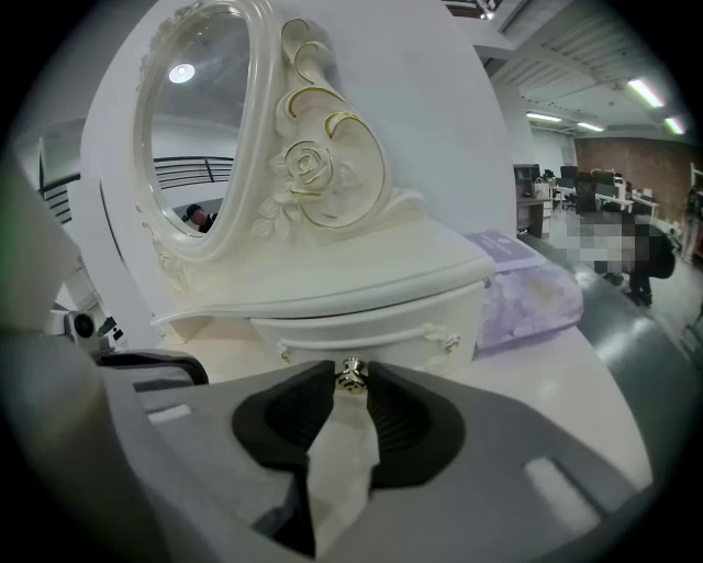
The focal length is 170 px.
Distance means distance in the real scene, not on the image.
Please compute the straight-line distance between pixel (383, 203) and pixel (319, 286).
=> 13.3 centimeters
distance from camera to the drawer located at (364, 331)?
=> 10.4 centimeters
